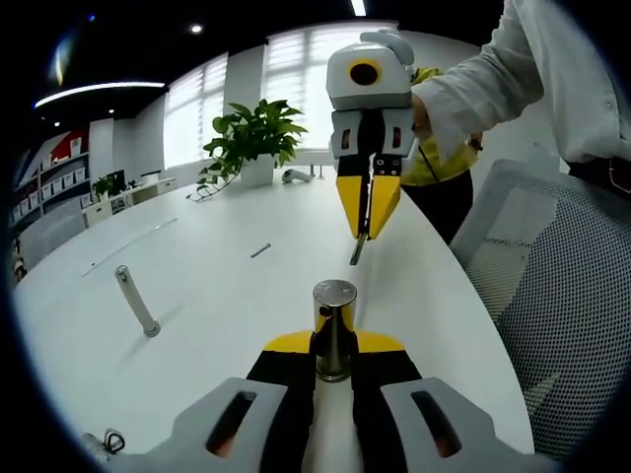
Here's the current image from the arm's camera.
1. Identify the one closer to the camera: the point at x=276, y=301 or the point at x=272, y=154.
point at x=276, y=301
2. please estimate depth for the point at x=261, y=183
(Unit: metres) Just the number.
0.759
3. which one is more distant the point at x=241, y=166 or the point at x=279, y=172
point at x=279, y=172
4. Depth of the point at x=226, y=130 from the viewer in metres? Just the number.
0.665
